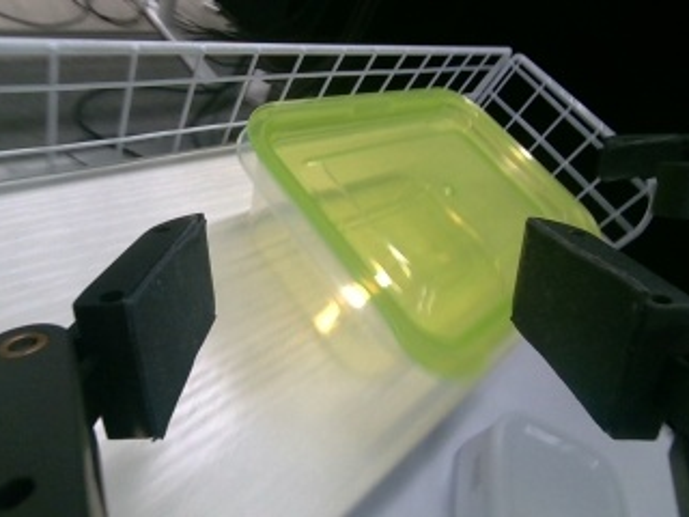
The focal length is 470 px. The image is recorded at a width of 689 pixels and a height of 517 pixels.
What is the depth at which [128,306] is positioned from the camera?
7.2cm

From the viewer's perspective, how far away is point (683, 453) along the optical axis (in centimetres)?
7.1

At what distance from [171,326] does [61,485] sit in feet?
0.140

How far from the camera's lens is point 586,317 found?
88mm

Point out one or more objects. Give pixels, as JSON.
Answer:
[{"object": "tub", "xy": [416, 216]}]

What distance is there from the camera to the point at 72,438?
5.4 centimetres

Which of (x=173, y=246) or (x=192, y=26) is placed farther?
(x=192, y=26)

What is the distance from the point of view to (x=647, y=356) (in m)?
0.077

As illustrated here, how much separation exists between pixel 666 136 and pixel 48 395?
0.313 meters

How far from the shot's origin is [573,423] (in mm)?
505

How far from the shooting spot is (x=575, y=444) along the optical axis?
1.289ft

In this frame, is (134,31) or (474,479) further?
(134,31)

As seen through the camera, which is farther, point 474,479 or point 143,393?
point 474,479

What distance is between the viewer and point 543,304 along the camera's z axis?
0.333 ft

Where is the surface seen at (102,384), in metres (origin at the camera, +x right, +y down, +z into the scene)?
(-0.040, 0.021, 0.076)

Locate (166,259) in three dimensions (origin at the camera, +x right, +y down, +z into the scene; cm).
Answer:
(-3.3, 0.0, 8.7)

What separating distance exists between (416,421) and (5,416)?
394 millimetres
